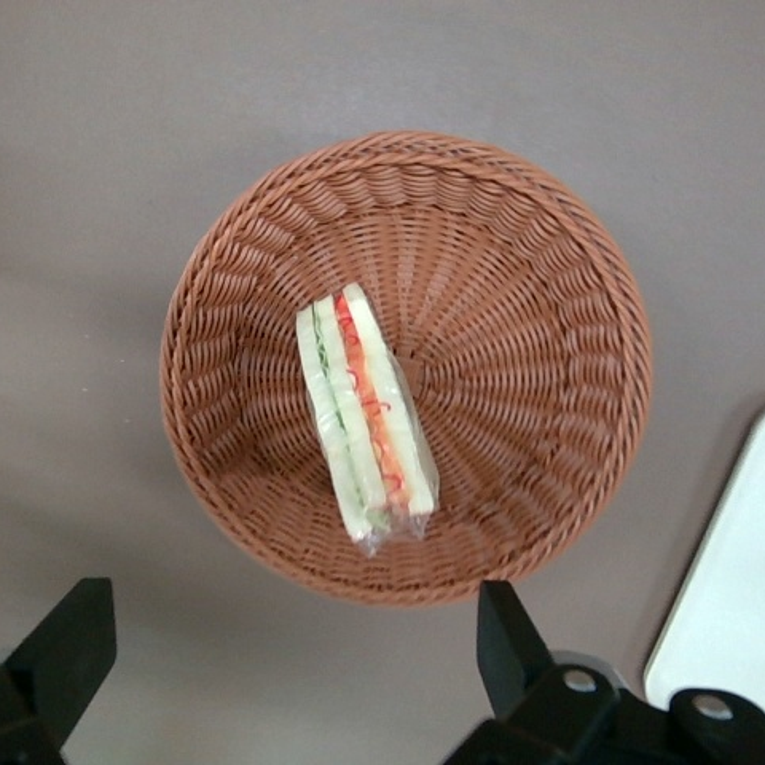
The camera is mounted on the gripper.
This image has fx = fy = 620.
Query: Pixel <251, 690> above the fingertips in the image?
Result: No.
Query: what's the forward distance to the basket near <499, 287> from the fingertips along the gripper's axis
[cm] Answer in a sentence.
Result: The basket near <499, 287> lies ahead of the gripper tips, along the gripper axis, by 24 centimeters.
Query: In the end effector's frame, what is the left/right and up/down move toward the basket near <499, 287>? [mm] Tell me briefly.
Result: The gripper should go 109 millimeters right and 78 millimeters up.
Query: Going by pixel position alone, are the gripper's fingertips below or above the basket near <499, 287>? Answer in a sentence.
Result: In the 2D image, the gripper's fingertips are below the basket near <499, 287>.
